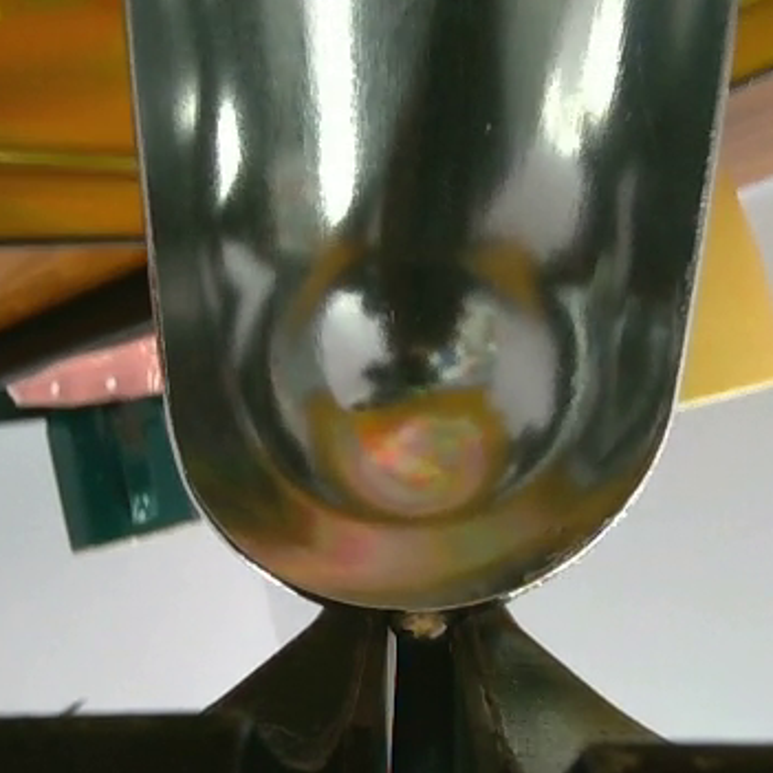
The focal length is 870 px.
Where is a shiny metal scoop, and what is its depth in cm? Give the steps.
Pixel: (428, 124)
Opposite edges: (150, 259), (697, 259)
Apparent size = 697 − 150 = 547 px
Physical size ≈ 6.0 cm
Depth = focal length × physical size ÷ apparent size = 870 × 6.0 ÷ 547 = 9.5 cm
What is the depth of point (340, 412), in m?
0.098
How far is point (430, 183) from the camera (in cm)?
9.2
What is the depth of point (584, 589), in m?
0.593
